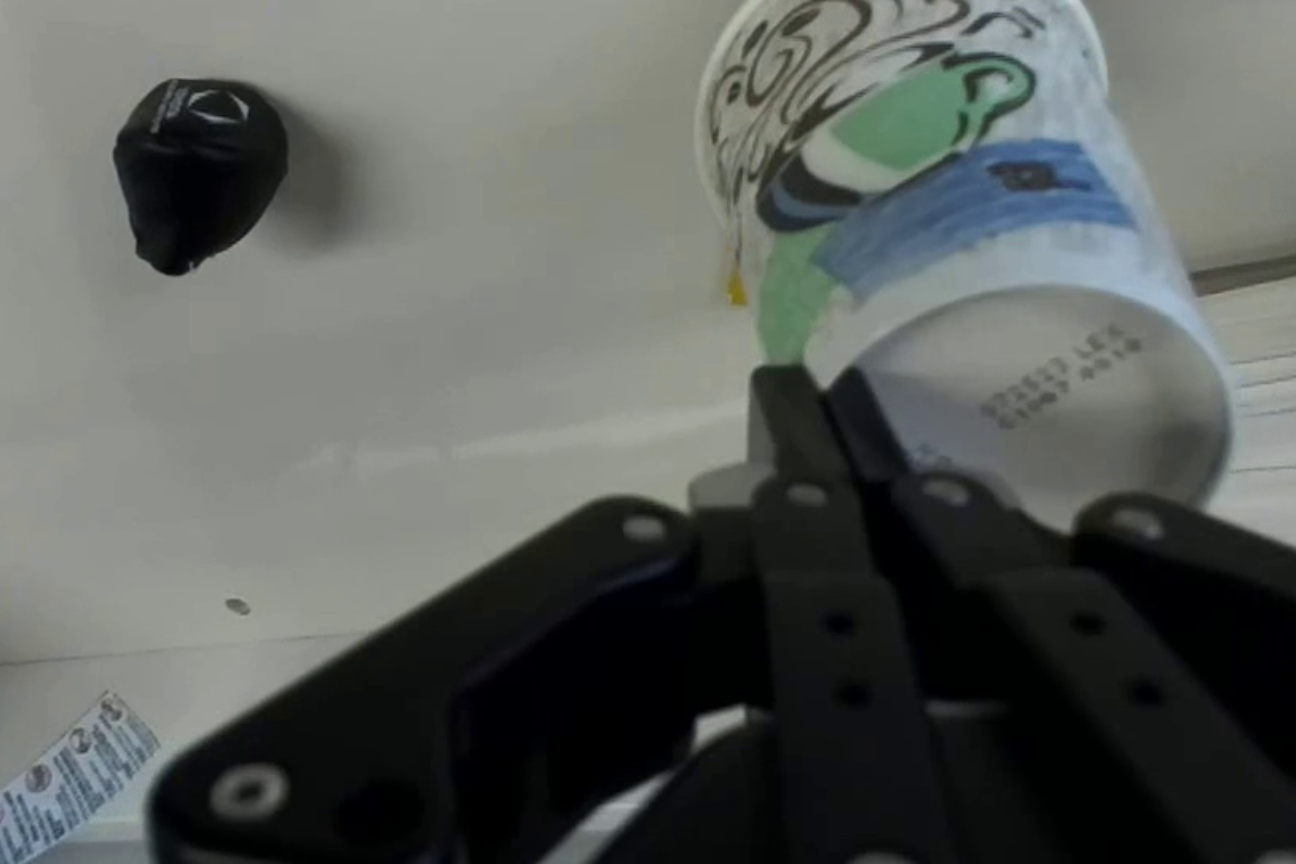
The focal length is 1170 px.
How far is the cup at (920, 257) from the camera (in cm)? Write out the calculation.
Real size ≈ 6.3 cm
Edges: (756, 321), (1141, 172)
Size in the image = √((1141 − 756)² + (321 − 172)²) = 413 px
Distance = focal length × real size / size in the image = 1170 × 6.3 / 413 = 17.8 cm
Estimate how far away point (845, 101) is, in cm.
19.5
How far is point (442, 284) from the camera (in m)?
0.467
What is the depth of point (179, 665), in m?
0.675
